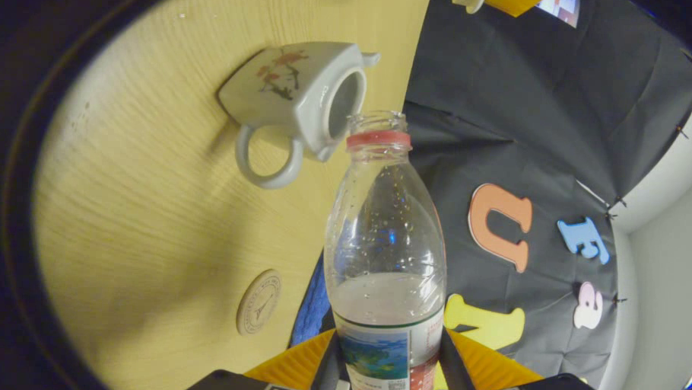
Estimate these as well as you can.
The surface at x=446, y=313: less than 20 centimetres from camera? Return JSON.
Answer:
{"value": false}
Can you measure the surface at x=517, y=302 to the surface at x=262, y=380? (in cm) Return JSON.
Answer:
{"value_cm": 83.9}
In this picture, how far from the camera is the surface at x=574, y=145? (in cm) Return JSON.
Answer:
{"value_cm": 70.7}
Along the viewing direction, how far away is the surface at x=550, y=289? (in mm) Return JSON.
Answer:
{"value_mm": 606}
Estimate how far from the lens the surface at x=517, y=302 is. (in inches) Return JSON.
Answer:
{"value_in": 22.7}
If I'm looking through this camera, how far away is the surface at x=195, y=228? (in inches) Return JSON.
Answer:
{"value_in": 6.9}
